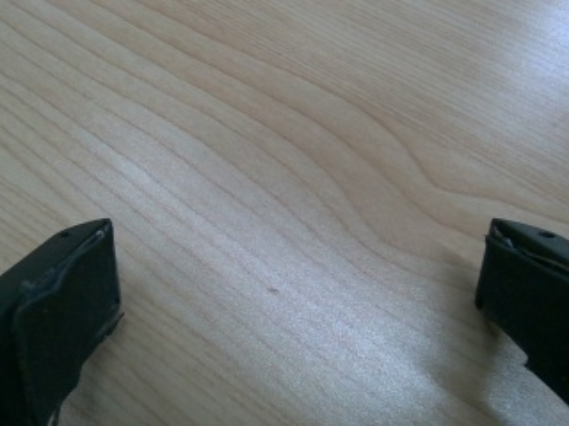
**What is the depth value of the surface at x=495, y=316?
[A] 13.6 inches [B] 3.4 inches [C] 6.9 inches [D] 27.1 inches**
[B]

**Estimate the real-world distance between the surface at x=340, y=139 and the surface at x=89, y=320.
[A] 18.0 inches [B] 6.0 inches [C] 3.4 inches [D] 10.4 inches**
[C]

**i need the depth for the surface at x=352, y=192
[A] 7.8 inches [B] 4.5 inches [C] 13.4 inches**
[B]

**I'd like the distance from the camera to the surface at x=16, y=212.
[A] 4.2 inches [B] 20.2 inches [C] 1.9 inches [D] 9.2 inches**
[A]

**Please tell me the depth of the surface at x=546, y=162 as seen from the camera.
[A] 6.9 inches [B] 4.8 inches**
[B]

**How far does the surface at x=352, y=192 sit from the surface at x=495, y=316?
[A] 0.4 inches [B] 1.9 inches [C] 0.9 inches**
[B]

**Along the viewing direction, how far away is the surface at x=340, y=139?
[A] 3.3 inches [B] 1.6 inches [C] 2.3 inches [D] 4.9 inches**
[D]

